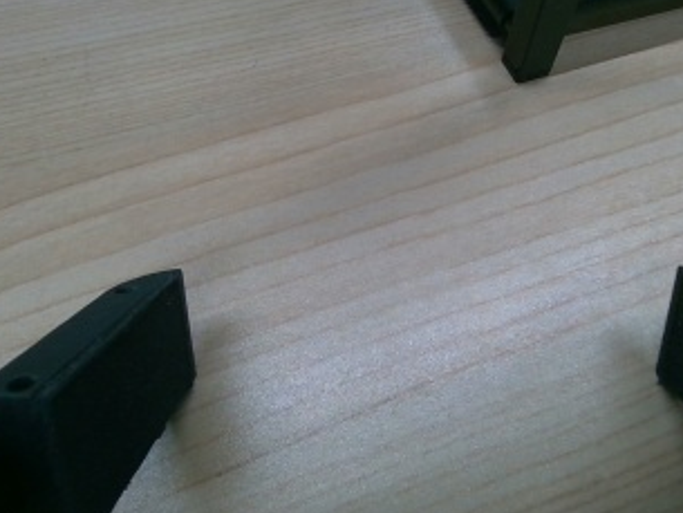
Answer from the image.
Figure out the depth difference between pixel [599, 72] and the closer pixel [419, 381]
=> Pixel [599, 72] is farther by 27 mm.
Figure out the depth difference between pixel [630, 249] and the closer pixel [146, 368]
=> Pixel [630, 249] is farther by 24 mm.
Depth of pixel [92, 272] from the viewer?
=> The depth is 90 mm.
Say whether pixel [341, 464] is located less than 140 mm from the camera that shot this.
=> Yep
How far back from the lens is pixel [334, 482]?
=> Close to 72 mm.
